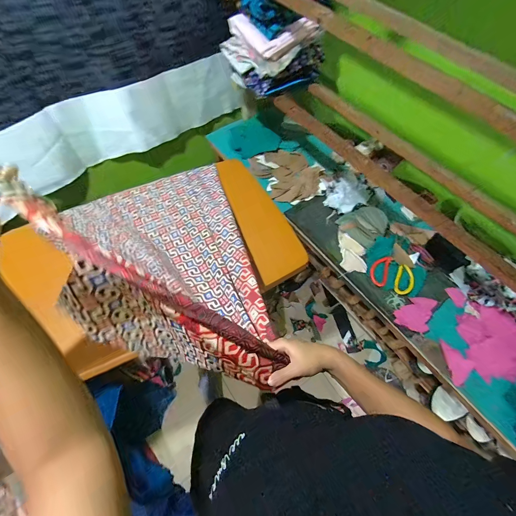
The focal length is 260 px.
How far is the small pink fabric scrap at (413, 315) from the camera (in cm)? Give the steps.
Edge pixels: (393, 313), (428, 326)
True size ≈ 10.8 cm
Size in pixels = √((428 − 393)² + (326 − 313)²) = 37 px
Depth = focal length × true size / size in pixels = 260 × 10.8 / 37 = 75.9 cm
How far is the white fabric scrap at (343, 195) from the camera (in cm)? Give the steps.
Edge pixels: (325, 195), (368, 195)
True size ≈ 15.4 cm
Size in pixels = 368 − 325 = 43 px
Depth = focal length × true size / size in pixels = 260 × 15.4 / 43 = 93.1 cm
